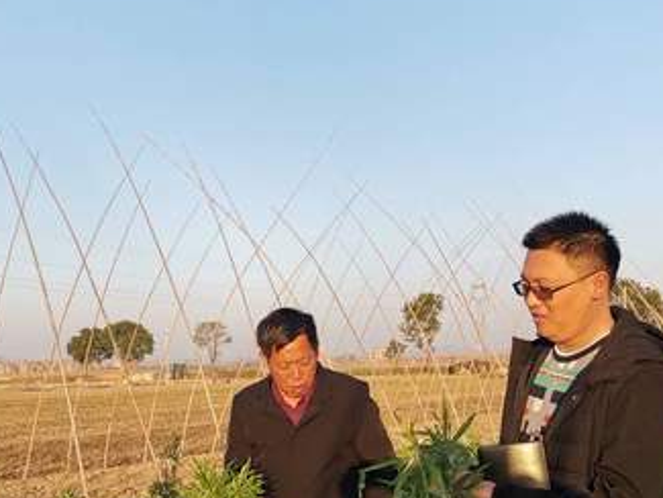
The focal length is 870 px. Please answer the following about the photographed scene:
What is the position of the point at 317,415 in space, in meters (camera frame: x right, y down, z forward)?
(-0.05, 0.63, 3.24)

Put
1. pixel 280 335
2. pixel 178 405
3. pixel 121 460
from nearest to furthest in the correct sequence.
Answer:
pixel 280 335 < pixel 121 460 < pixel 178 405

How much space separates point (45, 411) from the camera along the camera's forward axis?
2493 centimetres

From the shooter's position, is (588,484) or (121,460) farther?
(121,460)

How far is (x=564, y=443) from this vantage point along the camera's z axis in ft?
7.23

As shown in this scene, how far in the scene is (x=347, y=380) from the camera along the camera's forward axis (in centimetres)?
332

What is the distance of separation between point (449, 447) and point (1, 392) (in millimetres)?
38027

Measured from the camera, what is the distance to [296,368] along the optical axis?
3.18 m

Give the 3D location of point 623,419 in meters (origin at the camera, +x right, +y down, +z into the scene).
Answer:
(0.69, 0.41, 2.09)

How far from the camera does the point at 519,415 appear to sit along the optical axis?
252 centimetres

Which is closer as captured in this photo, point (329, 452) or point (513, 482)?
point (513, 482)

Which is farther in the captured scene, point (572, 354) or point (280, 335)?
point (280, 335)

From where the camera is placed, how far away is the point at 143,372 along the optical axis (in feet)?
213

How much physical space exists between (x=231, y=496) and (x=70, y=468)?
1042 cm

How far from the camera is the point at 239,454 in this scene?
3298 mm

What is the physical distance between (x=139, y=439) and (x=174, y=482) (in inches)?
436

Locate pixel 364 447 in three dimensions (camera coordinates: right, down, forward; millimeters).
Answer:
(125, 767, 3316)

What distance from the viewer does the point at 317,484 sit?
3177 millimetres

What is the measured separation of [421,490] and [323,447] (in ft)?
3.56

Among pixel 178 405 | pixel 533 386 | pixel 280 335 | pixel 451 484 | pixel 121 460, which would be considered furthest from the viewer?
pixel 178 405

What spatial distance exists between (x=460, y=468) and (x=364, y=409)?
1.26 m

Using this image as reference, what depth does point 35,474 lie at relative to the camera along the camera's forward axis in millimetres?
11980

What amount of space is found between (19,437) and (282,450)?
1532 cm
